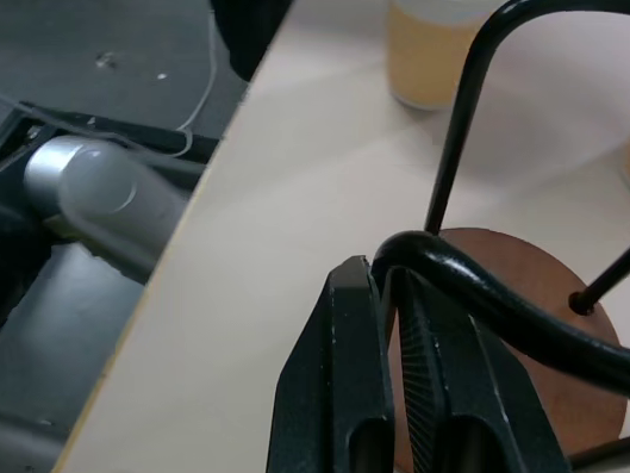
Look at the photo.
How far does point (398, 83) lie from the point of view of this shot? approximately 27.9 centimetres
I want to know how far point (468, 337) is from the camera. approximately 6.9 centimetres
Give me the difference in range between point (18, 430) and point (376, 93), the first being farther. approximately 6.1 centimetres
